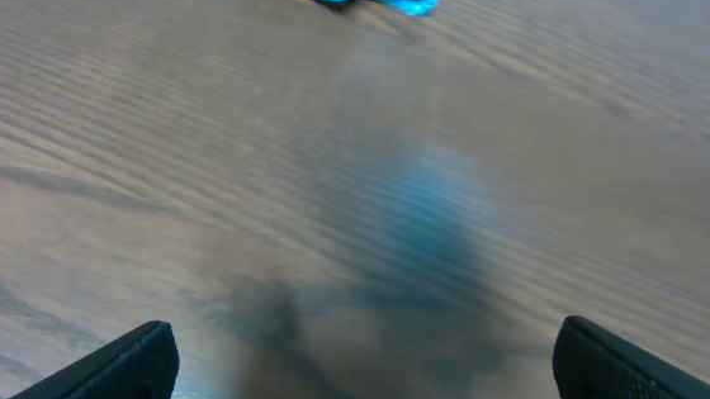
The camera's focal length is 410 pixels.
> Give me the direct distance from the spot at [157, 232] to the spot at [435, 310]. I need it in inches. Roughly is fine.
~6 inches
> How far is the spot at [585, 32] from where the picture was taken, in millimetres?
~333 millimetres
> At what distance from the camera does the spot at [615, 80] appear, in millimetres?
~312 millimetres
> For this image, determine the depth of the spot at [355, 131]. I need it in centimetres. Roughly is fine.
~25 centimetres
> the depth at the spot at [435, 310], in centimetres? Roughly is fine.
~21 centimetres
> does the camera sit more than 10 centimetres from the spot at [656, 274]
yes
